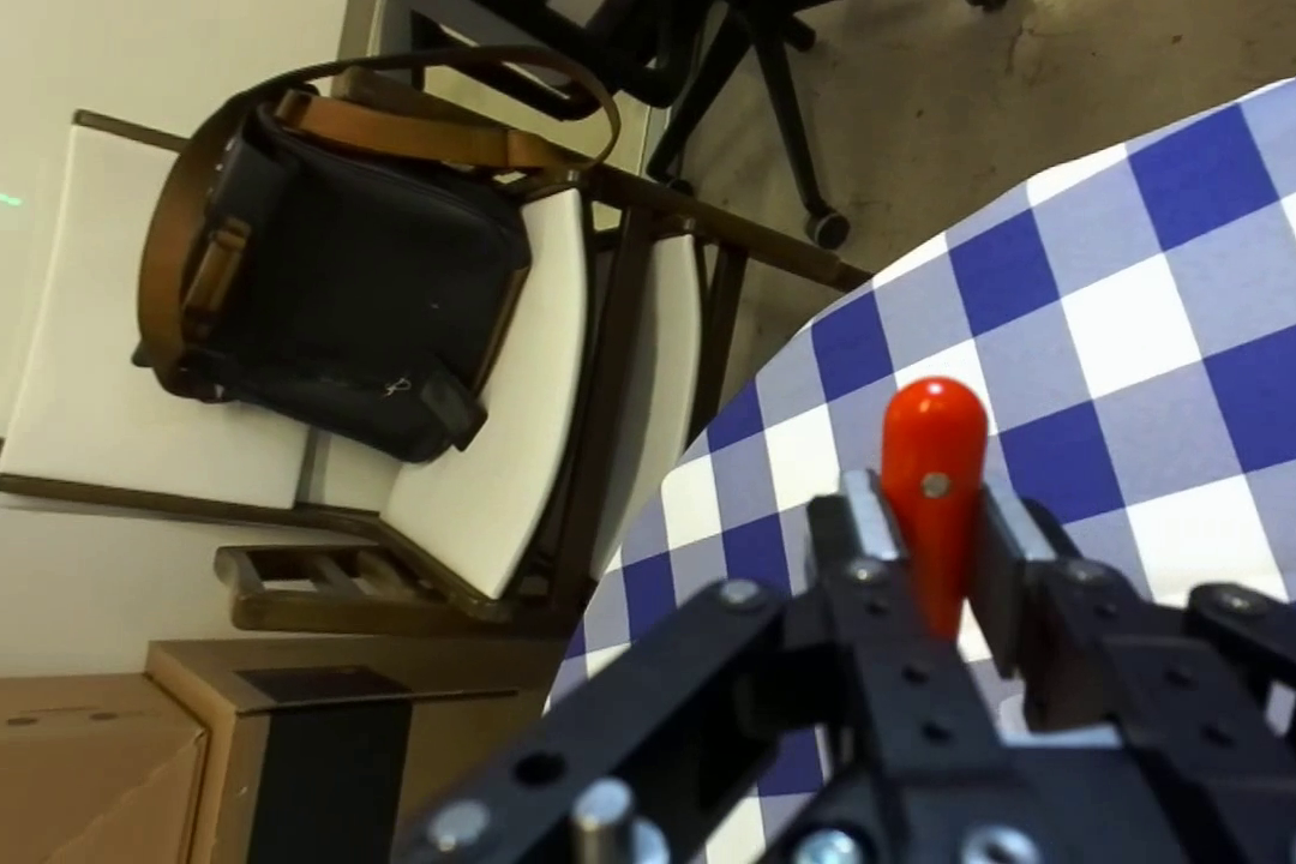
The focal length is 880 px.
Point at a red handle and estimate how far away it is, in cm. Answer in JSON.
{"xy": [935, 415], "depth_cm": 15.3}
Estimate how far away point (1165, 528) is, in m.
0.312
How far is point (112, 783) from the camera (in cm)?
83.6
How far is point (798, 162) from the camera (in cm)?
147.2
